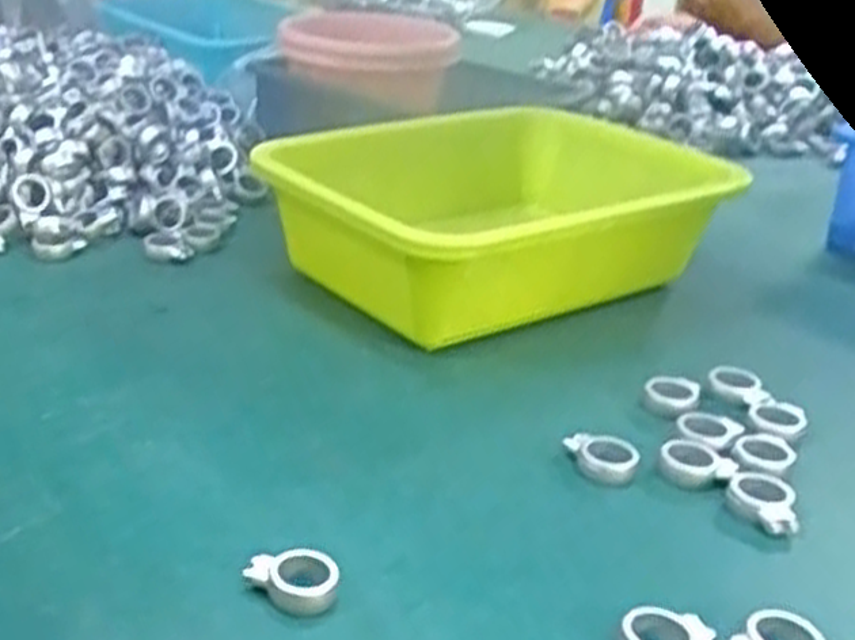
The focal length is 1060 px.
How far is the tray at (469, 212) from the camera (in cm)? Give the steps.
Opposite edges: (284, 250), (751, 183)
Actual size ~ 29.5 cm
Size in the image = sqrt((751 - 284)**2 + (250 - 183)**2) = 472 px
Depth = focal length * actual size / size in the image = 1060 * 29.5 / 472 = 66.2 cm
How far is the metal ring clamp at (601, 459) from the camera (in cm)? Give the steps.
Opposite edges: (561, 445), (640, 460)
Actual size ~ 3.6 cm
Size in the image = sqrt((640 - 561)**2 + (460 - 445)**2) = 80 px
Depth = focal length * actual size / size in the image = 1060 * 3.6 / 80 = 47.7 cm
